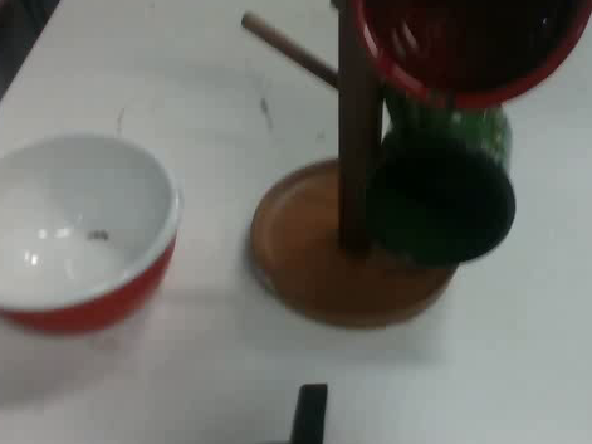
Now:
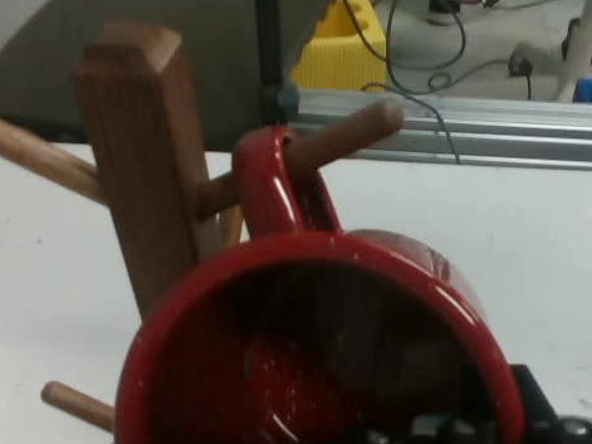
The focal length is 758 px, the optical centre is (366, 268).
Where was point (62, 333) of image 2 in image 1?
[182, 72]
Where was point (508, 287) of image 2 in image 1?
hidden
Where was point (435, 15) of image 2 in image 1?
out of view
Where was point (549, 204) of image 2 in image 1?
out of view
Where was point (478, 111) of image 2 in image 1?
out of view
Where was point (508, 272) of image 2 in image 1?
hidden
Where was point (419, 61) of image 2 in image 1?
out of view
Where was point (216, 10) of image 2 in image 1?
out of view
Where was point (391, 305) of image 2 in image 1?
out of view
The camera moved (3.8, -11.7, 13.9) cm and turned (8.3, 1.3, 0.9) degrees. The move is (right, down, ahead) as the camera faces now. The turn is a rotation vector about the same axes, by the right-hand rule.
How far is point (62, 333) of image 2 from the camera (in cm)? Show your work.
Match in image 1: (182, 72)
Lens distortion: small
Without the rotation = (182, 72) rotated by (-8.3, -1.3, -0.9) degrees = (167, 188)
Shift in y = 188 - 333 = -145 px
Pixels from centre = 188 - 268 = -80 px
Depth = (focal length * move down - pixels from centre * move ahead) / shift = (758 * (-11.7) - (-80) * 13.9) / (-145) = (-8868.6 - (-1112)) / (-145) = -7756.6 / (-145) = 53.5 cm
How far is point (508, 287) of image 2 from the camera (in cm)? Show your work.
Match in image 1: hidden, so can't triangulate
Depth ~ 58.9 cm
